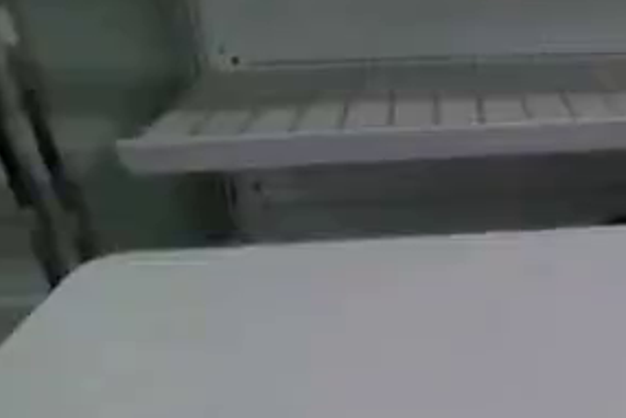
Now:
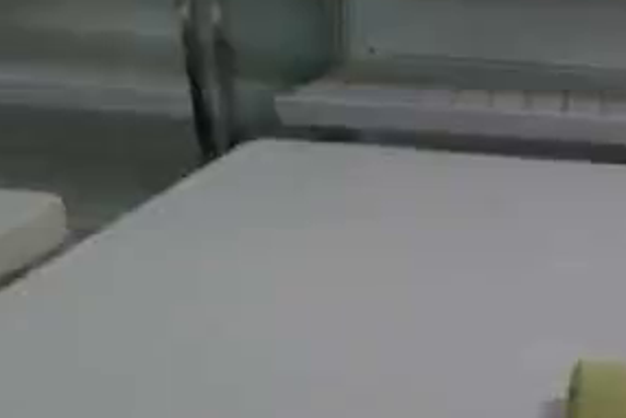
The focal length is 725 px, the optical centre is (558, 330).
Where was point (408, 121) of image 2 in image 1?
[294, 151]
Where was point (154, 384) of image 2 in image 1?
out of view
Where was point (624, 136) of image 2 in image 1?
[557, 140]
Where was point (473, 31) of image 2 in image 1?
[353, 24]
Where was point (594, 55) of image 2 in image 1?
[498, 39]
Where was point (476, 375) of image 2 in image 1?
out of view
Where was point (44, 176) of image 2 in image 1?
out of view
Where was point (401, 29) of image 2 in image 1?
[265, 29]
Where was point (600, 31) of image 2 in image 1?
[502, 10]
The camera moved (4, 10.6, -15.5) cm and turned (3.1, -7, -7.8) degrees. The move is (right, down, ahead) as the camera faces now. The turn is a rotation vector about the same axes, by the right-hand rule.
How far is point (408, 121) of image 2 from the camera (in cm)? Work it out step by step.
In image 1: (294, 151)
Lens distortion: small
With the camera's turn undone = (294, 151) rotated by (-3.1, 7, 7.8) degrees = (415, 171)
Parallax in y = 171 − 121 = 50 px
Pixels from centre = 171 − 330 = -159 px
Depth = (focal length × move down − pixels from centre × move ahead) ÷ parallax = (725 × 10.6 − (-159) × (-15.5)) ÷ 50 = (7685 − 2464.5) ÷ 50 = 5220.5 ÷ 50 = 104.4 cm
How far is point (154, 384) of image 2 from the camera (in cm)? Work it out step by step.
In image 1: out of view, so can't triangulate
Estimated depth ≈ 27.9 cm
